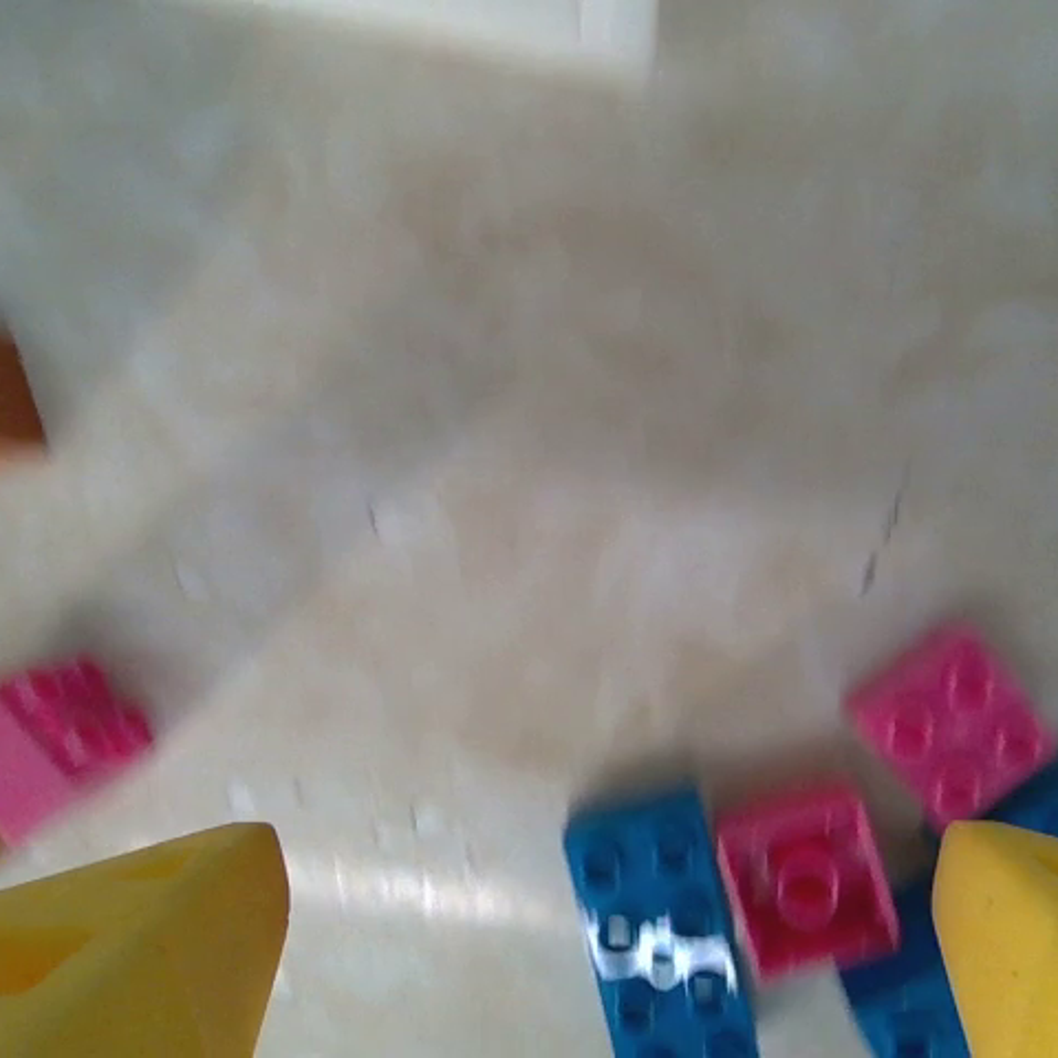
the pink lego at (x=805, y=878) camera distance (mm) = 185
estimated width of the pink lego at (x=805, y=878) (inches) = 1.3
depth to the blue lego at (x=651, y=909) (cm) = 18.6
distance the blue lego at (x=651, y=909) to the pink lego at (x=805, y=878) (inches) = 1.3
